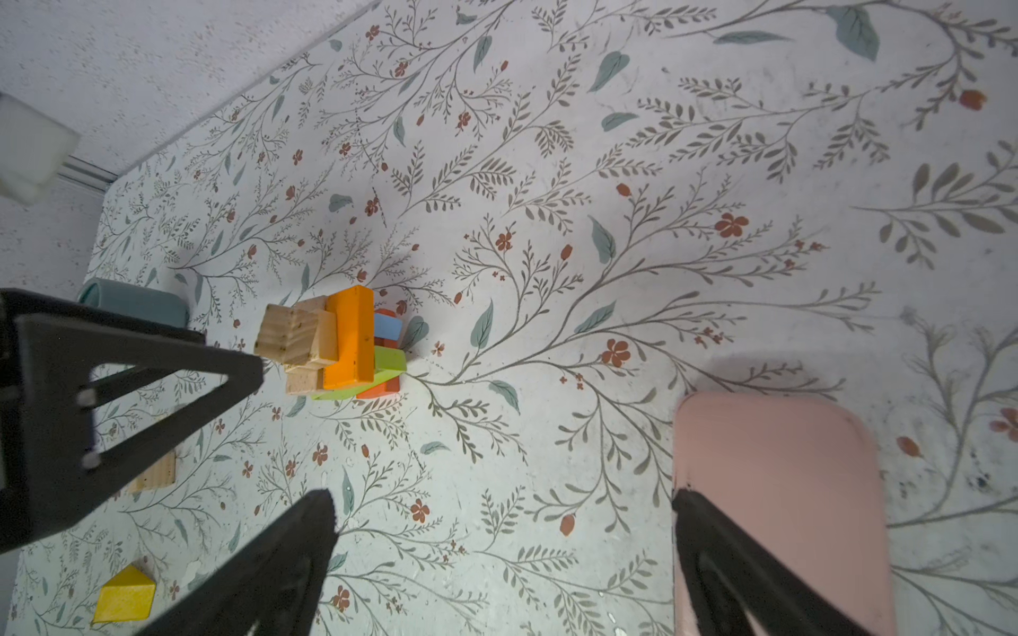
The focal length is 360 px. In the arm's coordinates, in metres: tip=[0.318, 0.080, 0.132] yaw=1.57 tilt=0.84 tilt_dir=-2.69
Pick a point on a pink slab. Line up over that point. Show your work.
Pink slab: pixel (782, 496)
Where the gripper would land: (597, 460)
Gap right in the picture ≈ 0.078 m
Gap up in the picture ≈ -0.006 m
Picture right, in the arm's axes = (cos(yaw), sin(yaw)) = (cos(1.57), sin(1.57)) = (0.001, 1.000)
Picture up, in the arm's axes = (-sin(yaw), cos(yaw)) = (-1.000, 0.001)
Move = gap right · picture right + gap up · picture up = 0.078 · (0.001, 1.000) + (-0.006) · (-1.000, 0.001) = (0.006, 0.078) m
New position = tip + move = (0.318, 0.080) + (0.006, 0.078) = (0.324, 0.158) m
Distance to move = √(0.006² + 0.078²) = 0.078 m
Lined up to begin with (within 0.02 m)? 0.078 ≥ 0.02, so no
